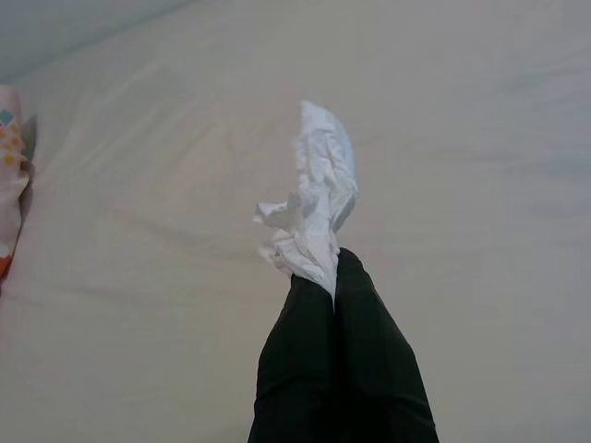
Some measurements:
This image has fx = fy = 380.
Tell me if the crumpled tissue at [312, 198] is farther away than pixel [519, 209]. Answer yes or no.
no

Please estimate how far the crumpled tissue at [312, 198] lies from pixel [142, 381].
26.3 cm

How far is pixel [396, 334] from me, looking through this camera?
6.9 cm

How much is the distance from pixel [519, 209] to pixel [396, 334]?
25.0 cm

